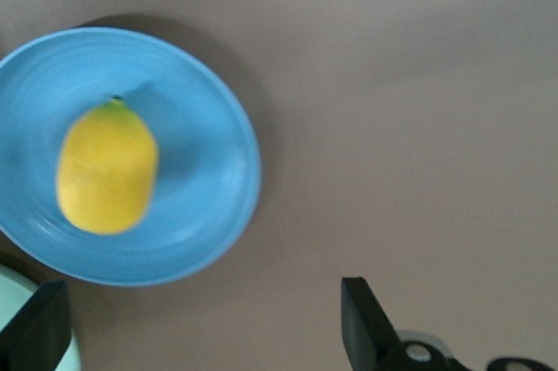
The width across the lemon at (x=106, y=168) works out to 5.9 cm.
